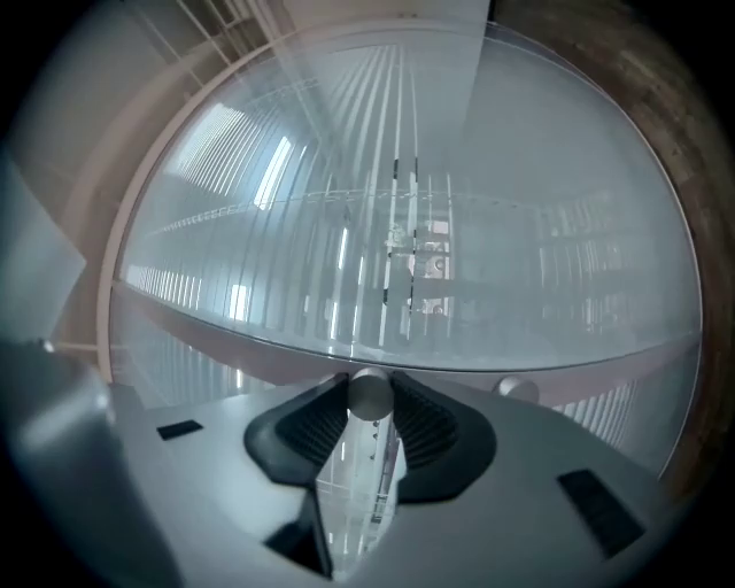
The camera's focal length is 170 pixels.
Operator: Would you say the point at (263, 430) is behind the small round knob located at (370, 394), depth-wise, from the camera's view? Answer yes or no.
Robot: no
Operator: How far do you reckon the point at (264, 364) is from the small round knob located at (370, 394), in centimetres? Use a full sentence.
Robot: The small round knob located at (370, 394) lies at a distance from the point at (264, 364) of about 8.4 cm.
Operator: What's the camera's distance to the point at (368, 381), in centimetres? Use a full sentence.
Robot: Seen from the camera, the point at (368, 381) lies at a depth of 10.7 cm.
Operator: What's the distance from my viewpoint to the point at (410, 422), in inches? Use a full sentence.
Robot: In camera coordinates, the point at (410, 422) has a depth of 3.2 in.
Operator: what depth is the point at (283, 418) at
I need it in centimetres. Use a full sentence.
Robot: The estimated depth of the point at (283, 418) from the camera is 4.8 cm.
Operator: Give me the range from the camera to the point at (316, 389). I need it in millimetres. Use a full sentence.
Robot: In camera coordinates, the point at (316, 389) has a depth of 76 mm.
